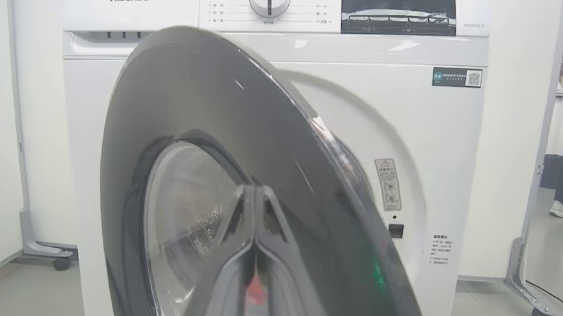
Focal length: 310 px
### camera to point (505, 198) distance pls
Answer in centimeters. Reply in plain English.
Roughly 103.1 cm from the viewpoint.

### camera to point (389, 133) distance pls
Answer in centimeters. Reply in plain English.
Roughly 42.5 cm from the viewpoint.

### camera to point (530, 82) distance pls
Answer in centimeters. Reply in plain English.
Roughly 92.7 cm from the viewpoint.

